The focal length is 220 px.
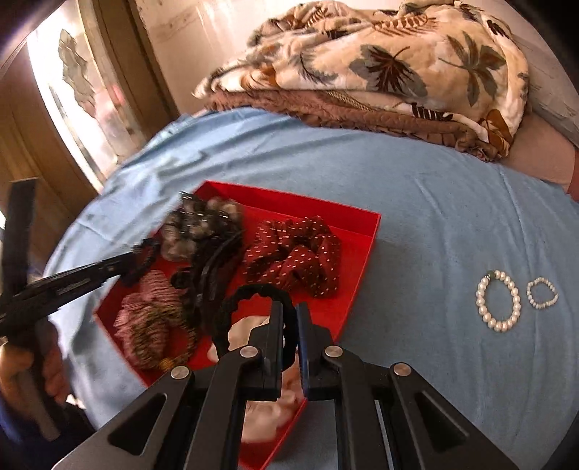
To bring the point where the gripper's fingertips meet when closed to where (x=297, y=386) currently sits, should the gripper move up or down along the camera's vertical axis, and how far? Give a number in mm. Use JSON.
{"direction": "down", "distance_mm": 55}

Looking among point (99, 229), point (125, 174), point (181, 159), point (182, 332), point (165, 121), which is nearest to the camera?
point (182, 332)

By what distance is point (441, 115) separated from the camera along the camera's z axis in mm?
288

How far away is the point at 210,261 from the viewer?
186 mm

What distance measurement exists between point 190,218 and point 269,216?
96 millimetres

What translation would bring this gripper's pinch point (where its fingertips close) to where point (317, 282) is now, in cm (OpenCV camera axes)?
(2.6, -0.9, 5.6)

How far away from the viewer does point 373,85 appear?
29.7 cm

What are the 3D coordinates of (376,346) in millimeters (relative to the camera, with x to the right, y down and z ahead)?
(74, 79, 159)

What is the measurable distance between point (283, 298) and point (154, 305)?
131 millimetres

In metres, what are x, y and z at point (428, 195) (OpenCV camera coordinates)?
(0.191, -0.074, 0.247)

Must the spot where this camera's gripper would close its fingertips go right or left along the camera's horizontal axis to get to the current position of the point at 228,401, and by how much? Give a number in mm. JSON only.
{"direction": "left", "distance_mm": 17}

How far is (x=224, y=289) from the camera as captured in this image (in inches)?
7.99

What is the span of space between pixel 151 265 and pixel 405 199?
1.085 feet

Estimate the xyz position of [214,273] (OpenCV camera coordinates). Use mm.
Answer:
(-63, 21, 190)

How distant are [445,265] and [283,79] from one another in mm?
457

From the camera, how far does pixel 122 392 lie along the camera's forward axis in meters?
0.15

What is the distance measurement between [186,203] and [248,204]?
84 millimetres

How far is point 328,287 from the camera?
18.2cm

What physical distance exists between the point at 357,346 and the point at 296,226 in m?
0.12

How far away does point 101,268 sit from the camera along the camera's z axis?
0.439 ft

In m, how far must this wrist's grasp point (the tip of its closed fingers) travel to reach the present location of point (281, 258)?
0.08

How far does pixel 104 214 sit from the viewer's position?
1.275 ft

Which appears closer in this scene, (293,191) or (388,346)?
(388,346)

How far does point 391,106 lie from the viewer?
325 millimetres

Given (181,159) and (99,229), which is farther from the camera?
(181,159)

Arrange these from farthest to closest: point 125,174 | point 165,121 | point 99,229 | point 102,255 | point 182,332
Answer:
1. point 165,121
2. point 125,174
3. point 99,229
4. point 102,255
5. point 182,332

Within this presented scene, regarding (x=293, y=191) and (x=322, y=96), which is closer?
(x=293, y=191)
